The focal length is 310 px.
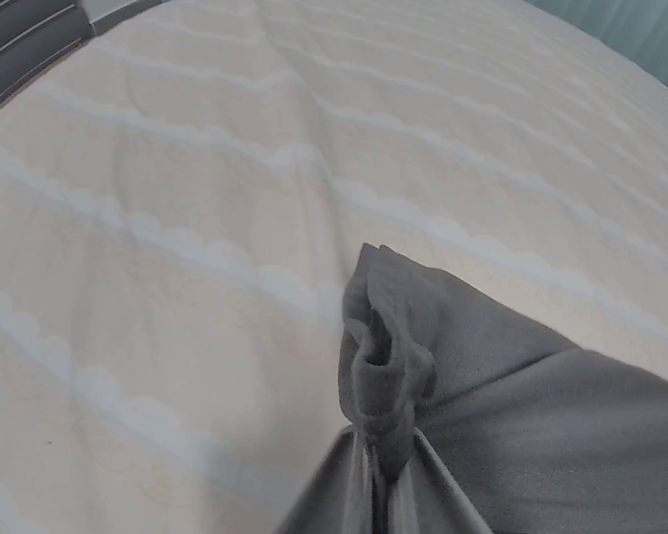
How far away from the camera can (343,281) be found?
146 millimetres

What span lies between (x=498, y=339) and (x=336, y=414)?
0.264 ft

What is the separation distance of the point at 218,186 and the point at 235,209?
21mm

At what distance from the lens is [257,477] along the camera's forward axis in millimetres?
103

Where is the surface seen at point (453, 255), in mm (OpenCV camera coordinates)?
(63, -6, 160)

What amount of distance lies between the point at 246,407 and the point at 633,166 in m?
0.421

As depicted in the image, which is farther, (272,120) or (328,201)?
(272,120)

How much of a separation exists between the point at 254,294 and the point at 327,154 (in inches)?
3.90

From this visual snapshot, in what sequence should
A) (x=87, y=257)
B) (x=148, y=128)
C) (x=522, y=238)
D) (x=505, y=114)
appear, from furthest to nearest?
(x=505, y=114) > (x=148, y=128) > (x=522, y=238) > (x=87, y=257)

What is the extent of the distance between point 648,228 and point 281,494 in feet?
1.106

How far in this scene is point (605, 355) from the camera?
0.423 feet

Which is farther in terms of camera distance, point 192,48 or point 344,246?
point 192,48

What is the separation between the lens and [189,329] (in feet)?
0.425

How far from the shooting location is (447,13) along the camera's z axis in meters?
0.401

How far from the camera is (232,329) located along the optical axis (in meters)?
0.131

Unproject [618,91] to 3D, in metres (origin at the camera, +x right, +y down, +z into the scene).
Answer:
(0.501, -0.323, 0.379)

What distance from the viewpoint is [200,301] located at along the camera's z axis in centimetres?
13.6

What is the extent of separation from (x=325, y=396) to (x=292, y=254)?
0.218 feet

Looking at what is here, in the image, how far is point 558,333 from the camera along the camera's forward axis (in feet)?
0.463

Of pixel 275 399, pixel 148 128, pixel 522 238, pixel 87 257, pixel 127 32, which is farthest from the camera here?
pixel 127 32

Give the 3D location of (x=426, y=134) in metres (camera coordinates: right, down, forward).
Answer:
(0.065, -0.097, 0.210)

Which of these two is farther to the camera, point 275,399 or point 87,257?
point 87,257

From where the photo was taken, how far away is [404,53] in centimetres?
28.2
